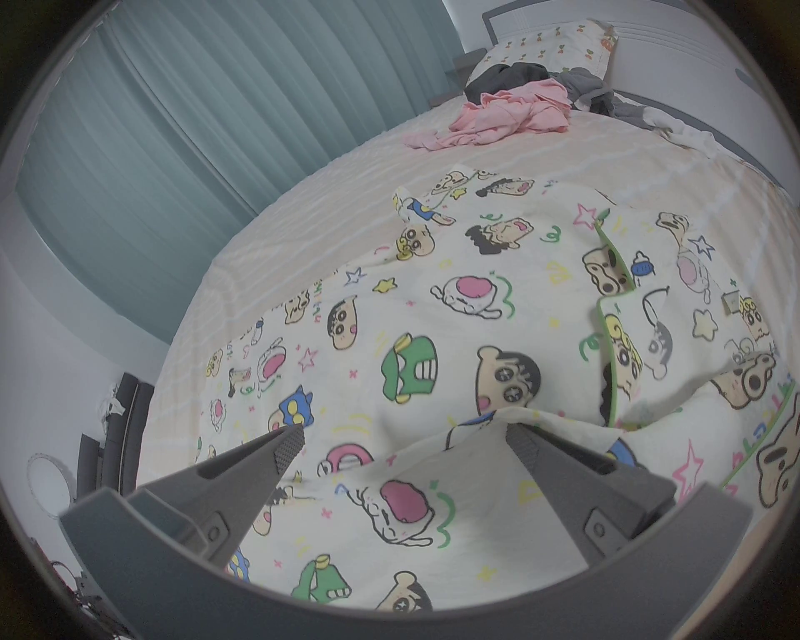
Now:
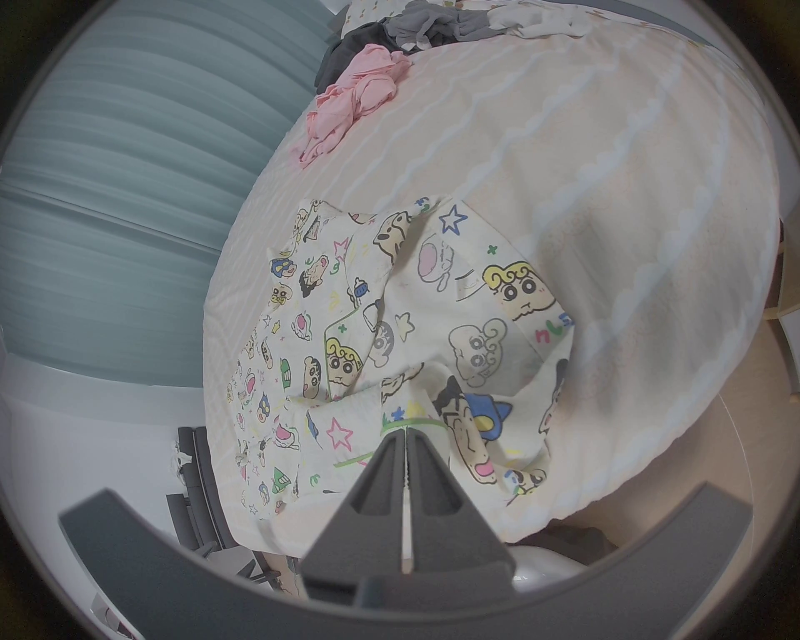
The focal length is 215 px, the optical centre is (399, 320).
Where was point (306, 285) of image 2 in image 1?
[490, 241]
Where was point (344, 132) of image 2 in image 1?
[504, 135]
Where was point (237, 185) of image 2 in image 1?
[307, 160]
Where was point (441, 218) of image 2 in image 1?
[692, 241]
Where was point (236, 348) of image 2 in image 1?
[254, 306]
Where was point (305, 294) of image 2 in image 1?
[487, 251]
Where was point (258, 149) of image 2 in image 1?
[344, 138]
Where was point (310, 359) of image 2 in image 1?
[495, 351]
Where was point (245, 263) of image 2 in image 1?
[305, 219]
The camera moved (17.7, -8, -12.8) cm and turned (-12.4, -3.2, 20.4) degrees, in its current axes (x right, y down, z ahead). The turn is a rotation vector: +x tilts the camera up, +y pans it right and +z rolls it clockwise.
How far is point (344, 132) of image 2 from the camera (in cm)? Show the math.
In image 1: (504, 135)
Lens distortion: too large to triangulate
Depth: about 33.2 cm
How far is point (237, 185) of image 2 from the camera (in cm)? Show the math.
In image 1: (307, 160)
Lens distortion: too large to triangulate
Depth: about 99.0 cm
